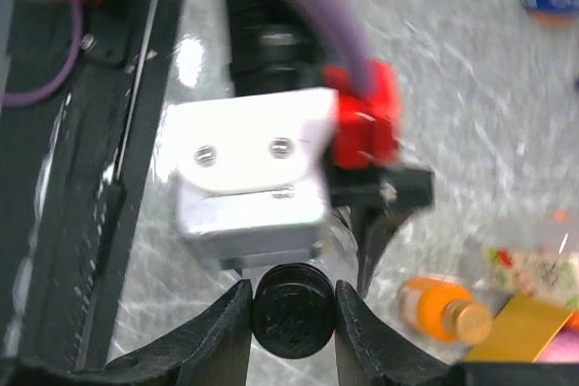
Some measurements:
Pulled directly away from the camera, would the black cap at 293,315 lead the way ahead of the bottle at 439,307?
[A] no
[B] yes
[A] no
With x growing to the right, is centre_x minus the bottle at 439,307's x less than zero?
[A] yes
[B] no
[A] yes
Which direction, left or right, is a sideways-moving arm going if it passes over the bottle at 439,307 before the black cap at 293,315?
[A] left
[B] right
[A] left
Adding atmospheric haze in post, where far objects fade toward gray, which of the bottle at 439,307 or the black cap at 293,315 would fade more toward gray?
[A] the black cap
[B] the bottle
[B] the bottle
